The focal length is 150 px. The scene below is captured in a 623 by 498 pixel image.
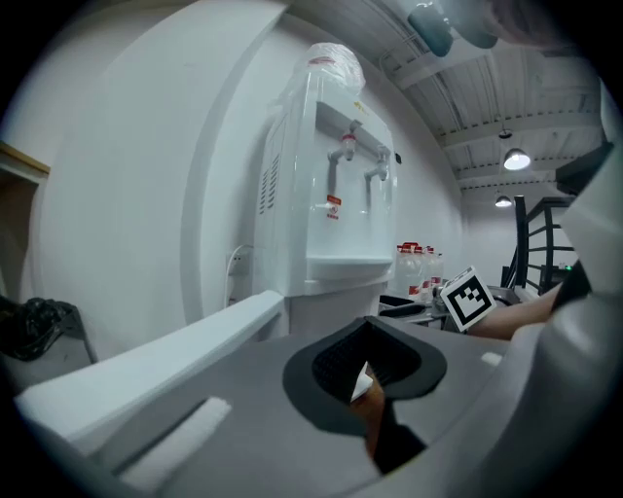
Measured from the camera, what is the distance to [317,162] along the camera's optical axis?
25.2 cm

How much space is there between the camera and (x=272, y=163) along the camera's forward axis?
32.0 centimetres

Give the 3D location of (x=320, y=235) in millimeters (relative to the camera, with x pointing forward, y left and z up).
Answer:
(262, -11, 23)

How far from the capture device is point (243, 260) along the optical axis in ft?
1.832

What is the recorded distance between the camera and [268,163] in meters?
0.357

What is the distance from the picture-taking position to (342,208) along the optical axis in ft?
0.950

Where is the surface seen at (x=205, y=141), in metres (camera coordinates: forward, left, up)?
(0.318, 0.323, 0.319)

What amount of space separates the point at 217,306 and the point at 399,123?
7.744 ft

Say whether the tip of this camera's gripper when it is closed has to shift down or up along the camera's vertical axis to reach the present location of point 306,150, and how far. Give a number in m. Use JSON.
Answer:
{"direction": "up", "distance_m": 0.206}

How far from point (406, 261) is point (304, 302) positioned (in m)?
0.920

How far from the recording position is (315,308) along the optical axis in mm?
284

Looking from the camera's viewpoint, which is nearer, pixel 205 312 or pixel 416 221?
pixel 205 312

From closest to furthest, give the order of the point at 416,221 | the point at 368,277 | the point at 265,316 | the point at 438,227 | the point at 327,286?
the point at 265,316
the point at 327,286
the point at 368,277
the point at 416,221
the point at 438,227

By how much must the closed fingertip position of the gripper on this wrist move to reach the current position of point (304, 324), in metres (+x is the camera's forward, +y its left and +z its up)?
(0.160, 0.029, -0.097)

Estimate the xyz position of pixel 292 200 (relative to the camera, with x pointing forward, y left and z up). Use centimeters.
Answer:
(20.2, 3.2, 6.8)

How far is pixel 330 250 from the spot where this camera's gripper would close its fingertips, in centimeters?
17.3

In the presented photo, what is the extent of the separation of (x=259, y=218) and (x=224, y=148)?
43.6 cm

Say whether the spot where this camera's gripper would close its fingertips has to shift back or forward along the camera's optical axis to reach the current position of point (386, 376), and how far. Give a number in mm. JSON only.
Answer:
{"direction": "back", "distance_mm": 40}

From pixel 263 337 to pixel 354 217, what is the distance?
0.282m

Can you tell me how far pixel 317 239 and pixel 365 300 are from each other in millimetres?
232

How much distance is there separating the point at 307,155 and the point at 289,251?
151 mm

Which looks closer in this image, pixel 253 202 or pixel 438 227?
pixel 253 202

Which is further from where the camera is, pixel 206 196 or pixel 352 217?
pixel 206 196

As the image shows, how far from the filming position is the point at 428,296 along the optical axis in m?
1.017

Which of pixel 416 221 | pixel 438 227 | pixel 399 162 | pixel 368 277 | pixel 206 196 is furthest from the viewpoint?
pixel 438 227

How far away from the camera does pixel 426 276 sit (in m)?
0.969

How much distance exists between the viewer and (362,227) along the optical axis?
1.057ft
